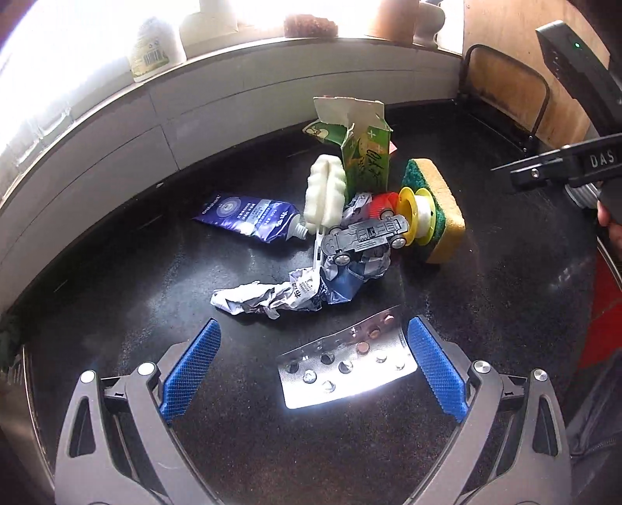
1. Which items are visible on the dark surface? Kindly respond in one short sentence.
The surface holds a blue and white tube, a toy car, a green carton, a sponge, a yellow spool, a crumpled wrapper, a white ice-cream-shaped object and a blister pack.
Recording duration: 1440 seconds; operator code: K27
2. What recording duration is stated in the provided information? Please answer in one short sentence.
The stated recording duration is 1440 seconds.
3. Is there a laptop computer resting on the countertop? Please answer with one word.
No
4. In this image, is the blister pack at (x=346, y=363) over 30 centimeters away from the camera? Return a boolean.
false
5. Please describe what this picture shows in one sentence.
A gripper with blue pads is positioned over a dark countertop on which a pile of assorted small items lies near a bright window.
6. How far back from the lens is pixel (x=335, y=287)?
approximately 19.7 centimeters
